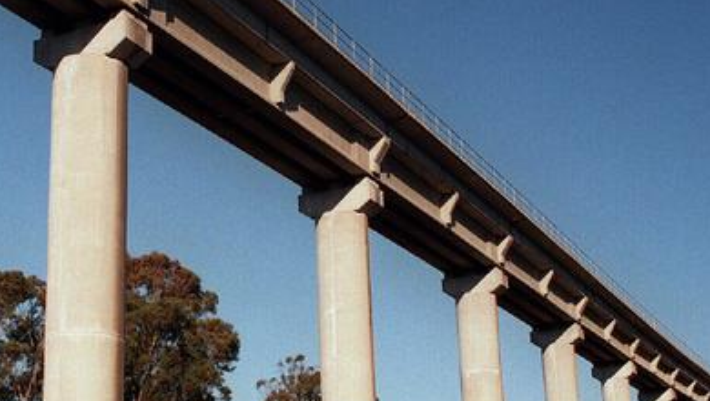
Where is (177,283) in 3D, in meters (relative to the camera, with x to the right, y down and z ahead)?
(-10.62, 4.97, 64.32)

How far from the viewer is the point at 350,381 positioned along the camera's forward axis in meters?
29.1

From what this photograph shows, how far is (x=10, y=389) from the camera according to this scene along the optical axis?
192 feet

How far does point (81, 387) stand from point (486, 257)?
23.5m

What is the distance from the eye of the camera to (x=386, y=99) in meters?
31.3

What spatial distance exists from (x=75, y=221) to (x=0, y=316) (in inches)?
1727

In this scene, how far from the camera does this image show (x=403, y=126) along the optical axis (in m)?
33.2

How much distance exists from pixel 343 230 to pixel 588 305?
82.6 ft

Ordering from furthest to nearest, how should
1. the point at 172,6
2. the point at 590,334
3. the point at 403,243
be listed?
the point at 590,334 > the point at 403,243 > the point at 172,6

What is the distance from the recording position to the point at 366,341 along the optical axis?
29.6 m

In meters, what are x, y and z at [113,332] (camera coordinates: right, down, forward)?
(-4.34, 2.38, 19.26)

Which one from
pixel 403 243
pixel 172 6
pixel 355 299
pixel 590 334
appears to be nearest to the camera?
pixel 172 6

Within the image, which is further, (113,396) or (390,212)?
(390,212)

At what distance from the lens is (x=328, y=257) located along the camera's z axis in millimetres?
30802

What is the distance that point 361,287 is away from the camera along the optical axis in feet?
99.0

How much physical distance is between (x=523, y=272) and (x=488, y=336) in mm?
5653

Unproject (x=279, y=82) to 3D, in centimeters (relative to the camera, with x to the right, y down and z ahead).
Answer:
(-186, -290, 2669)

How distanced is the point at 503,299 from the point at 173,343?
63.0ft

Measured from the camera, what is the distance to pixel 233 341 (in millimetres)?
61787

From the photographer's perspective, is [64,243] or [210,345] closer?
[64,243]

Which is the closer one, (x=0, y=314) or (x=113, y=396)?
(x=113, y=396)

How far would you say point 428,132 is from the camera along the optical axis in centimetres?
3370

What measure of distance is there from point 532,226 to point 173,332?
22.5m
